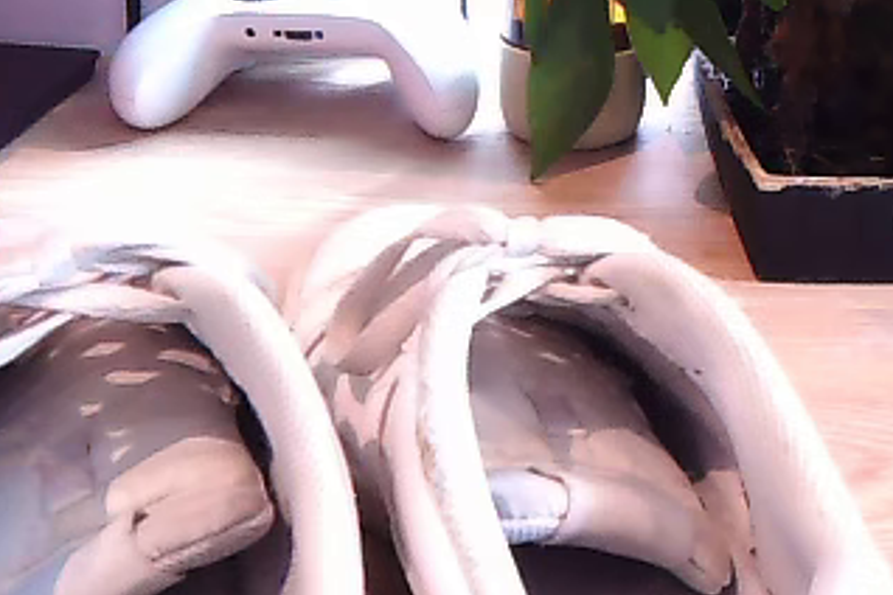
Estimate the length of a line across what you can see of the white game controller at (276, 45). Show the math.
Actual size: about 14.9 cm
Edge pixels: (123, 41), (474, 51)
Size in pixels = sqrt((474 - 123)^2 + (51 - 41)^2) = 351 px
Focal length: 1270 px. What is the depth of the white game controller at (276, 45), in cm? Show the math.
Depth = focal length * actual size / size in pixels = 1270 * 14.9 / 351 = 53.9 cm
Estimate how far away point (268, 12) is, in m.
0.554
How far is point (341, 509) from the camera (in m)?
0.229
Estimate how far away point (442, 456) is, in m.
0.227
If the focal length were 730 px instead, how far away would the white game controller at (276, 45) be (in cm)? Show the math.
Depth = focal length * actual size / size in pixels = 730 * 14.9 / 351 = 31.0 cm
